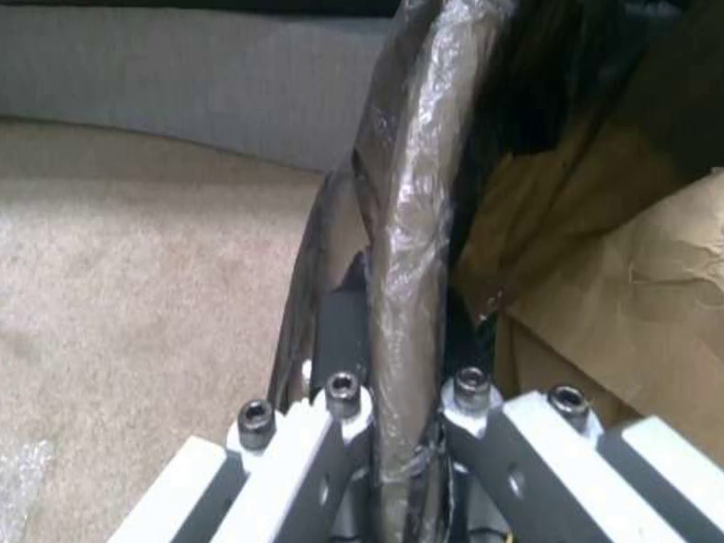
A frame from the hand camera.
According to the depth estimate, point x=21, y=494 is 39.4 cm from the camera.
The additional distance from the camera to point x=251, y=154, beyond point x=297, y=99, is 9.5 cm.
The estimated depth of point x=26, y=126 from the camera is 72.4 cm.
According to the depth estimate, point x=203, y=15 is 52.9 cm from the camera.
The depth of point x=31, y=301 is 52.2 cm.
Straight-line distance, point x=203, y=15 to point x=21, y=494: 42.5 cm.
